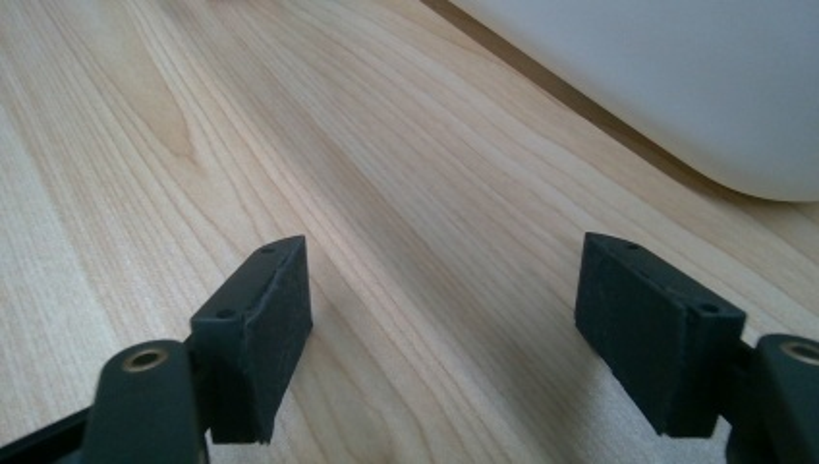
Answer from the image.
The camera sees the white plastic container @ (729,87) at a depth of 9.8 centimetres.
